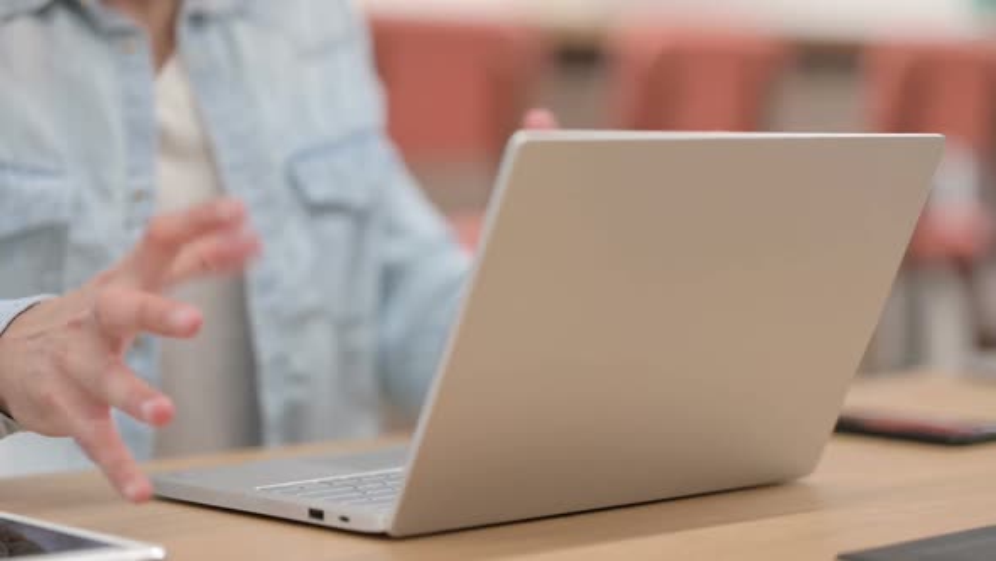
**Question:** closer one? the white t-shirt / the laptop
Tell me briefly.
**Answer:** The nearer one is the laptop.

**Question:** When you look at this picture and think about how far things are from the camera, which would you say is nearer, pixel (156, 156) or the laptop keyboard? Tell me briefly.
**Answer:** Going with the laptop keyboard.

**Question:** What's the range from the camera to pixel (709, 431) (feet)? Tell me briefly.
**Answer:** It's 5.2 feet away.

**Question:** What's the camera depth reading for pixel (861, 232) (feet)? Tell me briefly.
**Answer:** About 5.1 feet from the camera.

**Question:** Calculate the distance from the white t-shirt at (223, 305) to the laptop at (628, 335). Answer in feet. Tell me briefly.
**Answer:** Just about 2.3 feet.

